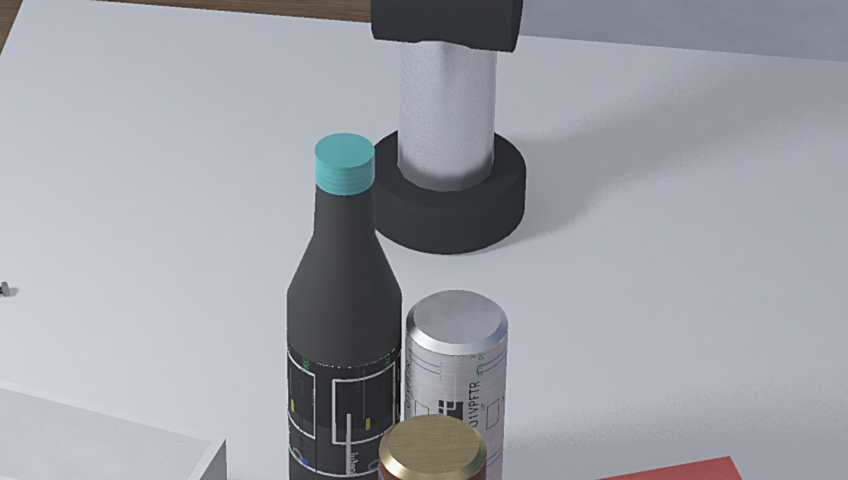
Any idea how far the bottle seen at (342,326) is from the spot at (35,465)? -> Roughly 0.21 m
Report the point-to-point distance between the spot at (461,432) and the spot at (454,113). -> Roughly 0.34 m
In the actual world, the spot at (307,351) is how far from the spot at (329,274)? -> Roughly 0.05 m
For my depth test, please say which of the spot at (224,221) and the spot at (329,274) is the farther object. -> The spot at (224,221)
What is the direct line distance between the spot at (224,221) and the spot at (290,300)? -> Roughly 0.30 m
